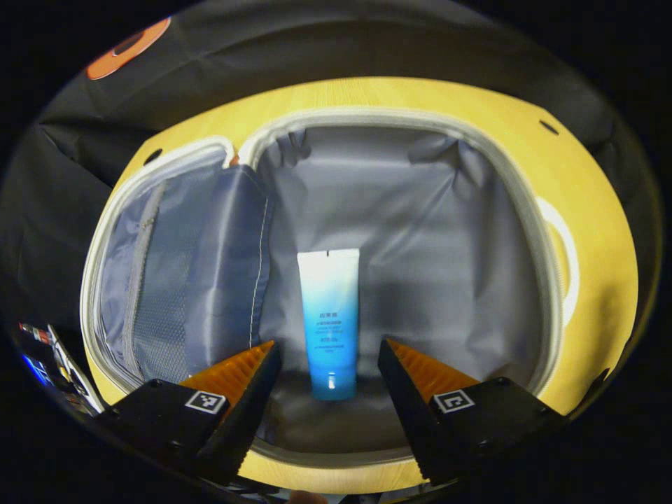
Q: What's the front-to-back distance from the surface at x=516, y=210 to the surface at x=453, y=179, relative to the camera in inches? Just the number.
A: 2.4
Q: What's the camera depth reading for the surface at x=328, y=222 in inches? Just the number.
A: 7.1
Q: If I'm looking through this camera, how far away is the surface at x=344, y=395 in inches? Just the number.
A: 4.5
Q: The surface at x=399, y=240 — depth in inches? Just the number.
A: 6.8
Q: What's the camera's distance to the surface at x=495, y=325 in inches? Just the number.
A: 5.1
